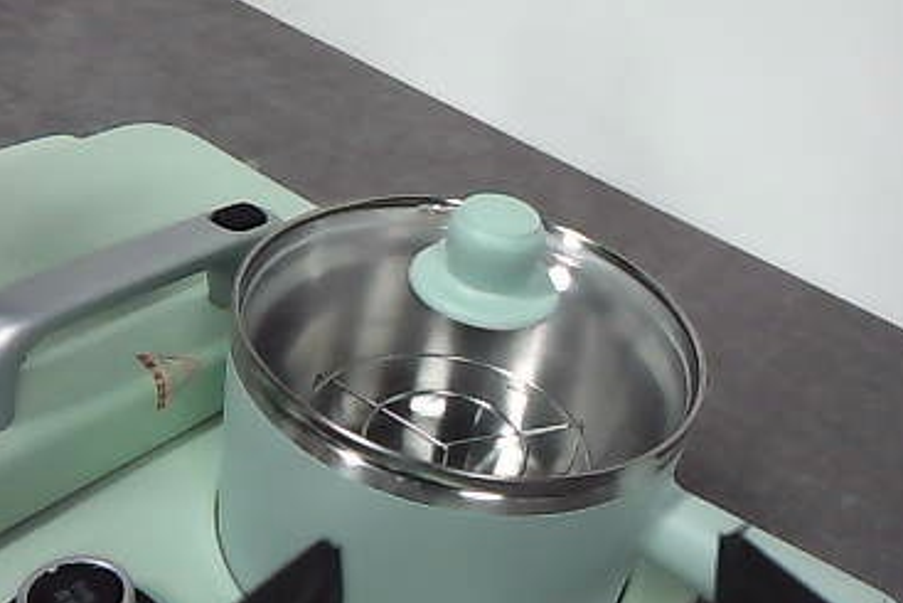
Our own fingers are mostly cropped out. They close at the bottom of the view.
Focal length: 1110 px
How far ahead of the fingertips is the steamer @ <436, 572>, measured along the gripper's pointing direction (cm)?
around 17.4 cm
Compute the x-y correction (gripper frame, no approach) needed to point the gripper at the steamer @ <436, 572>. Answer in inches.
left: 1.1 in, then down: 4.7 in
